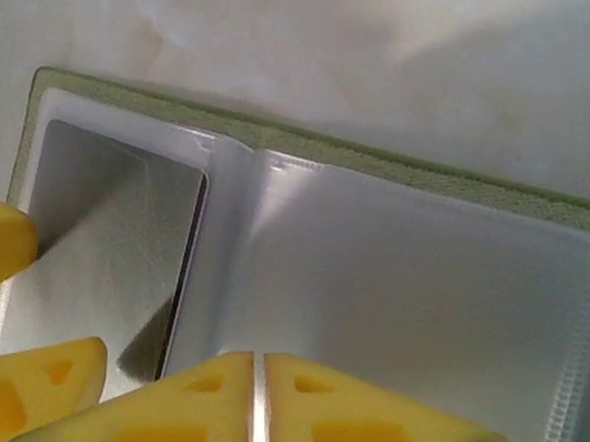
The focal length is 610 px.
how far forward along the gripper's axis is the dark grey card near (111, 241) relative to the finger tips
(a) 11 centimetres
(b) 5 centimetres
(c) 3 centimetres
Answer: (b)
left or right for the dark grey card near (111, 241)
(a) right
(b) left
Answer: (b)
